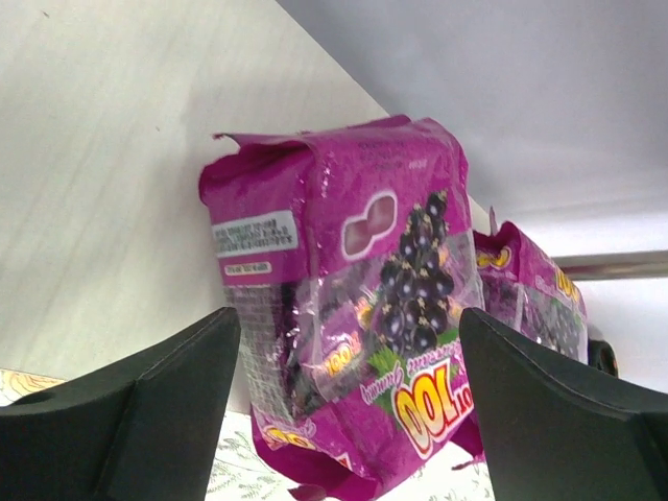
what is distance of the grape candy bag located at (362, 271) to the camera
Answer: Depth: 18 cm.
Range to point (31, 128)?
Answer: Roughly 15 cm from the viewpoint.
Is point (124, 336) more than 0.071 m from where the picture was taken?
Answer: yes
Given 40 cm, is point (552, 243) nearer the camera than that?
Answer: no
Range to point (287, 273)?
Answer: Roughly 16 cm from the viewpoint.
